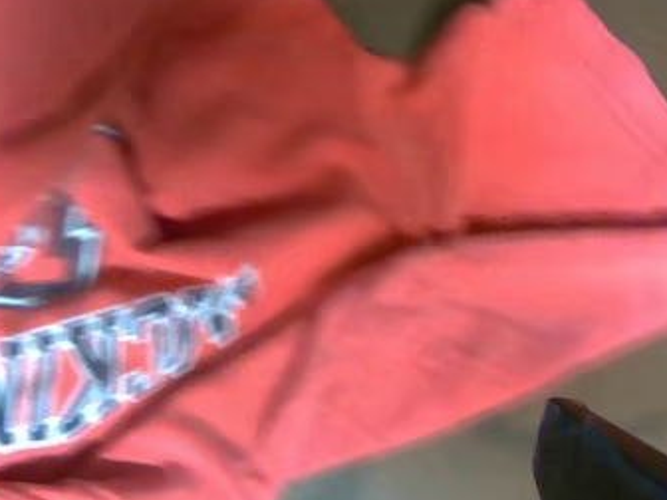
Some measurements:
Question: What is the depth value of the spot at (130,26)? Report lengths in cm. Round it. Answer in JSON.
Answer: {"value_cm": 25}

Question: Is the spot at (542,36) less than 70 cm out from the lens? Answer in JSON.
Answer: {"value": true}

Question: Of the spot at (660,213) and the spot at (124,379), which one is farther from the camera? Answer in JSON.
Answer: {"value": "spot at (660,213)"}

